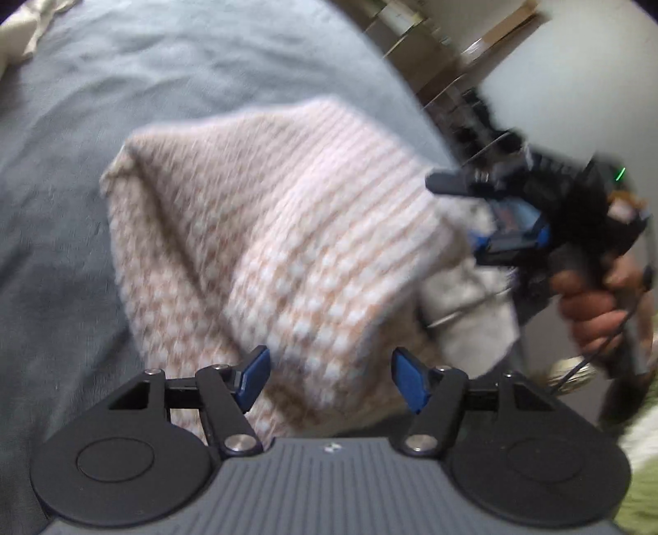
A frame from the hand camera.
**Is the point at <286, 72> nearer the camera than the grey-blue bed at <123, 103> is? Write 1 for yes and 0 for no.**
0

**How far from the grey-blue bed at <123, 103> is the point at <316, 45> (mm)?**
489 mm

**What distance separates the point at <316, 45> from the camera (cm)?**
53 cm

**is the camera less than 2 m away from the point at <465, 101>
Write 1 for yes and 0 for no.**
1

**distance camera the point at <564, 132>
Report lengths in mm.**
1107 mm

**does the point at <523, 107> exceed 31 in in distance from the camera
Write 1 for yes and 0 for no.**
1

